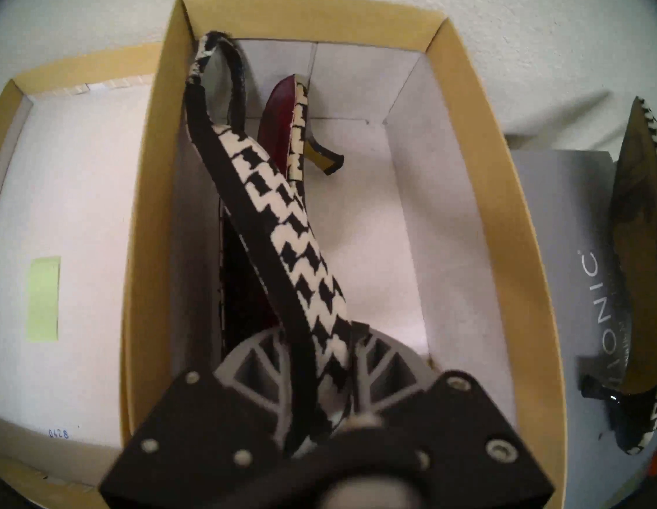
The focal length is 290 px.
**Say the depth of the white-lined box at (x=475, y=202).**
Close to 0.130 meters.

**Say the depth of the surface at (x=51, y=290).**
Close to 0.143 meters.

**Say the depth of the surface at (x=241, y=44).**
Close to 0.136 meters.

**Say the depth of the surface at (x=173, y=396).**
Close to 0.069 meters.

**Say the depth of the surface at (x=246, y=353).**
Close to 0.090 meters.

**Say the depth of the surface at (x=321, y=191).**
Close to 0.192 meters.

**Tell me the distance from the viewpoint to the surface at (x=72, y=140).**
Close to 0.168 meters.

